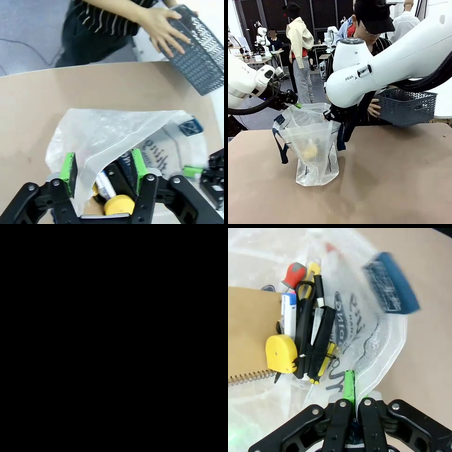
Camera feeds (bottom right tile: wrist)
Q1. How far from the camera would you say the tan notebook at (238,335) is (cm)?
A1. 23.7

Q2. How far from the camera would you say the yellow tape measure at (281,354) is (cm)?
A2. 26.4

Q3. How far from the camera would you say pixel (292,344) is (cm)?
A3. 27.0

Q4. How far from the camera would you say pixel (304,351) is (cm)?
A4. 26.9

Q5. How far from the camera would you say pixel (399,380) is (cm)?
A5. 24.2

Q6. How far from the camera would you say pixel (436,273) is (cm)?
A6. 22.4

